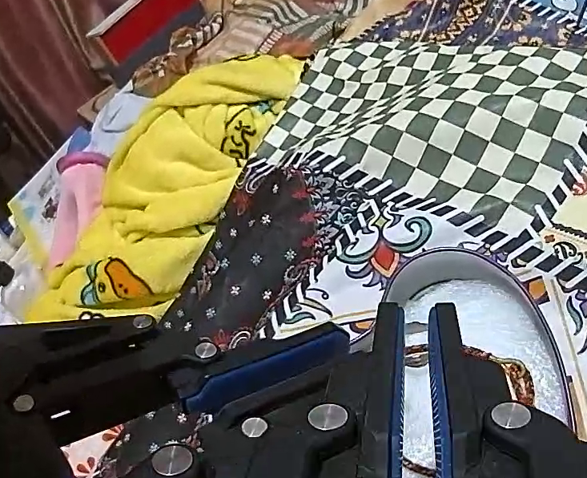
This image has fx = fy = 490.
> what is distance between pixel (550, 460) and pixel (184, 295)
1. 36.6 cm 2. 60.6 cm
1. 36.6 cm
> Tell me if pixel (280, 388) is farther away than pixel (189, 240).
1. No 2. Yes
1. No
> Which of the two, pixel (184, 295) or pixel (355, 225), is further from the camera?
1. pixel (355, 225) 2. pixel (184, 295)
2. pixel (184, 295)
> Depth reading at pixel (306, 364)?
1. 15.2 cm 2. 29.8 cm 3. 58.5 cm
1. 15.2 cm
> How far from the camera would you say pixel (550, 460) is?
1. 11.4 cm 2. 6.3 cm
2. 6.3 cm
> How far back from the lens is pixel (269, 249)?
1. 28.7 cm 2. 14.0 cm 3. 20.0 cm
1. 28.7 cm
